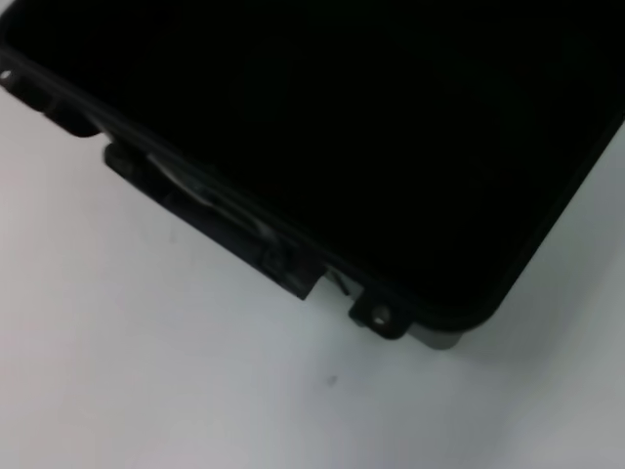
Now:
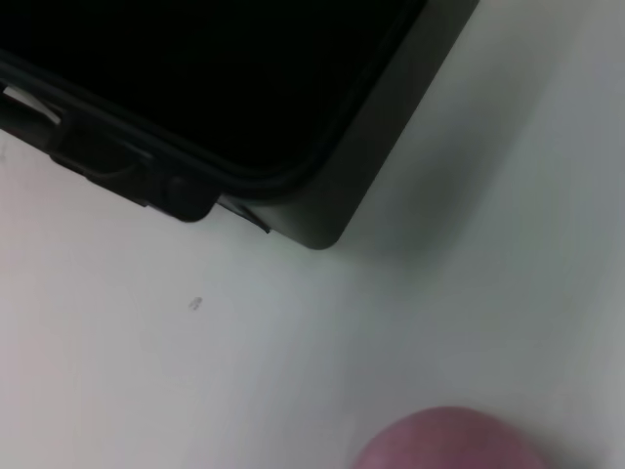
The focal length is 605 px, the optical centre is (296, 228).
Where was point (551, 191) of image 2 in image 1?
out of view
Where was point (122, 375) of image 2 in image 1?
[265, 434]
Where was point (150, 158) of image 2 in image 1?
[361, 289]
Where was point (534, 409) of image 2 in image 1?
out of view
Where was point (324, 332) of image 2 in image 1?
[436, 418]
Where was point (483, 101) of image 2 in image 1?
[576, 243]
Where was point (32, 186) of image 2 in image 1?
[198, 268]
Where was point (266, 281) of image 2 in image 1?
[388, 370]
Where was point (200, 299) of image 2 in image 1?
[335, 378]
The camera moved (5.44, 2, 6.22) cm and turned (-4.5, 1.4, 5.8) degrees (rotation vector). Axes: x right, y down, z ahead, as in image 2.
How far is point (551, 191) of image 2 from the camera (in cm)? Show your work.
Same point in image 1: out of view, so can't triangulate
Estimated depth ≈ 22.6 cm
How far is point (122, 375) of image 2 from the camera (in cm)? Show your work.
Same point in image 1: (265, 434)
Lens distortion: small
Corrected for the turn = (265, 434) rotated by (4.5, -1.4, -5.8) degrees = (269, 385)
Disparity in x = 269 - 122 = 147 px
Pixels from centre = 269 - 296 = -27 px
Depth = (focal length × move right - pixels from centre × move ahead) / disparity = (605 × 5.44 - (-27) × 6.22) / 147 = (3291.2 - (-167.94)) / 147 = 3459.14 / 147 = 23.5 cm
